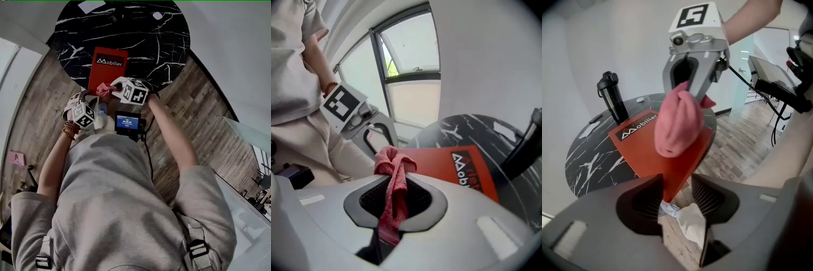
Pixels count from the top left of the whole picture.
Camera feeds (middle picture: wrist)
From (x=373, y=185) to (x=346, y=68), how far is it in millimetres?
2666

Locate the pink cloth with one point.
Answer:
(393, 162)

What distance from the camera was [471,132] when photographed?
292 mm

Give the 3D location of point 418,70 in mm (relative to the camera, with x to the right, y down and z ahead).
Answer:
(216, -1044, 1067)

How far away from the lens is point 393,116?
157.3 centimetres

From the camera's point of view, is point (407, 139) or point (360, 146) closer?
point (360, 146)

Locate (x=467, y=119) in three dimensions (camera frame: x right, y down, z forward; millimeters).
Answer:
(319, -81, 365)

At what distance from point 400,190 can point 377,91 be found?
1734 mm

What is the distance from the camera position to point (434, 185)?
67mm

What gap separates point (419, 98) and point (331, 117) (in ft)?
3.822

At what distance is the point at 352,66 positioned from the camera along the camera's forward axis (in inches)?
48.24

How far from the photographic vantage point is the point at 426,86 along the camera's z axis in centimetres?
93.8

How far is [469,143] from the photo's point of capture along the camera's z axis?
10.00 inches

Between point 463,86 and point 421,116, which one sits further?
point 421,116

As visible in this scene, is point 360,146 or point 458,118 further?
point 458,118

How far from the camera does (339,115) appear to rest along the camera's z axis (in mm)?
112

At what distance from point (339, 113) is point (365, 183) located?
126 millimetres

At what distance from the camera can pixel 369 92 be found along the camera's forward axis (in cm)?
153.2
